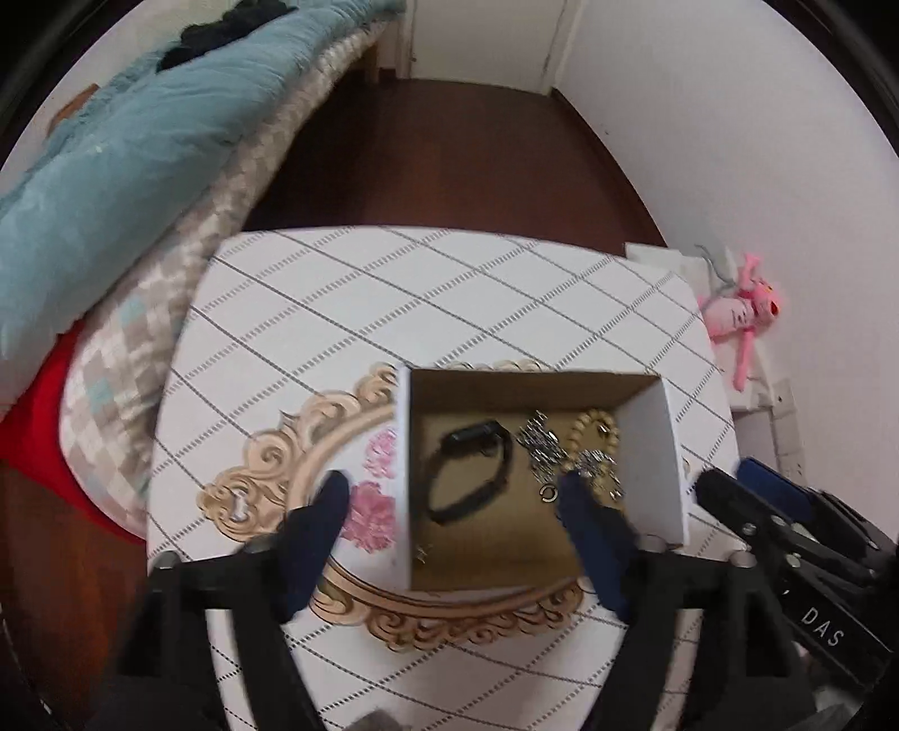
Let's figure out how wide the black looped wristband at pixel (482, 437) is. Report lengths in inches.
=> 2.5 inches.
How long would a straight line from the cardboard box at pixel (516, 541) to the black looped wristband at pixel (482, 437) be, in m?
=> 0.081 meters.
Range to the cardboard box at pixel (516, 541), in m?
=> 0.220 meters.
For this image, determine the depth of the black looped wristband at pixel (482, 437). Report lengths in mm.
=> 216 millimeters.
